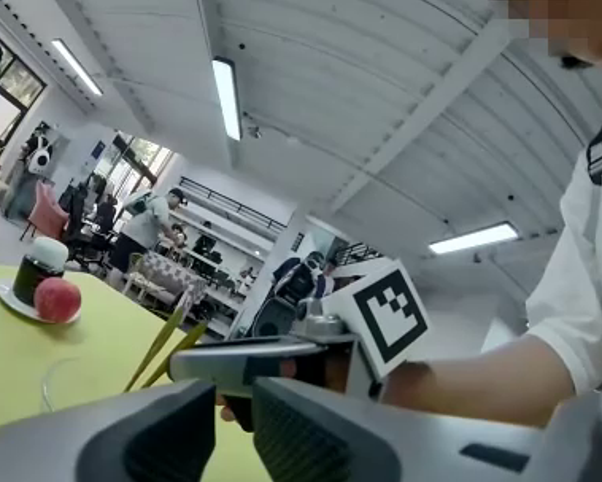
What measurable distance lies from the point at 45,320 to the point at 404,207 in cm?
365.7

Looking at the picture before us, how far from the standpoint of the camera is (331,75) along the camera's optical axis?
6.506 feet

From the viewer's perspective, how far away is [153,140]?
380.7cm

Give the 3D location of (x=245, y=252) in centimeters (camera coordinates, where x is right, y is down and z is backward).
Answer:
(-93.2, 18.3, -400.9)

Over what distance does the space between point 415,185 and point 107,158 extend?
5.381 meters

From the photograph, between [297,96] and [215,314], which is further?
[215,314]

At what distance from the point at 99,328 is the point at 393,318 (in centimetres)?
45.5

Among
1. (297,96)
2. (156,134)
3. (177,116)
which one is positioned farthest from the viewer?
(156,134)

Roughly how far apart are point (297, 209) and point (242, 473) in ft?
13.587

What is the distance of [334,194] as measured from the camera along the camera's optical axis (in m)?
3.997

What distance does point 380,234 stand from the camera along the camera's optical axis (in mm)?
4386

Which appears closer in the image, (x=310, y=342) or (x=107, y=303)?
(x=310, y=342)

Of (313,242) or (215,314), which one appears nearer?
(215,314)

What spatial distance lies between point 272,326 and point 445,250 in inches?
91.23

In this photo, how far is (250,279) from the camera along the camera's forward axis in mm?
3894

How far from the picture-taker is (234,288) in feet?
12.360

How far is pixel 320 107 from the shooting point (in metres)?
2.410

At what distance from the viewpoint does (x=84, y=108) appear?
3339mm

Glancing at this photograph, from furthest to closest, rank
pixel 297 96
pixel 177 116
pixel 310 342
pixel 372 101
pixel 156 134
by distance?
pixel 156 134 → pixel 177 116 → pixel 297 96 → pixel 372 101 → pixel 310 342

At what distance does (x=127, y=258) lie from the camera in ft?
7.359

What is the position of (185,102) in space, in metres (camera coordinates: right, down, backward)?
(-1.539, -2.035, -2.942)

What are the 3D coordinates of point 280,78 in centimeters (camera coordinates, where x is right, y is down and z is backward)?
(-13.0, -161.0, -219.3)

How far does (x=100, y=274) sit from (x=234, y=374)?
3812mm
